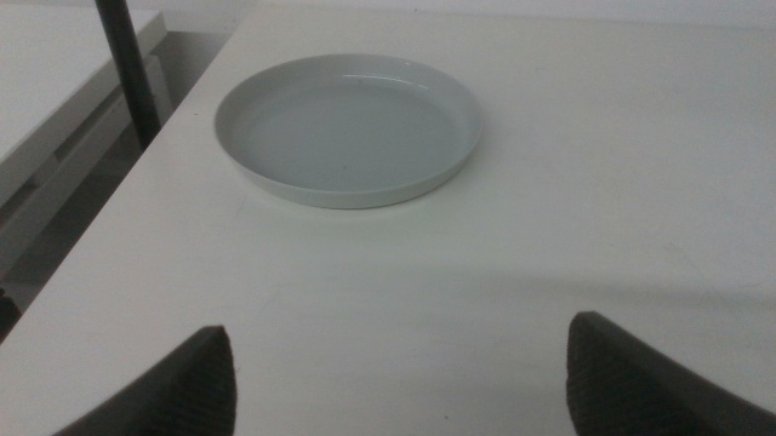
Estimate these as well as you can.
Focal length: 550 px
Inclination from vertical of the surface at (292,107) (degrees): 88
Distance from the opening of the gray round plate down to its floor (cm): 1.7
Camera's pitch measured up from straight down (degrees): 50
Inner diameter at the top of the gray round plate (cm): 17.7
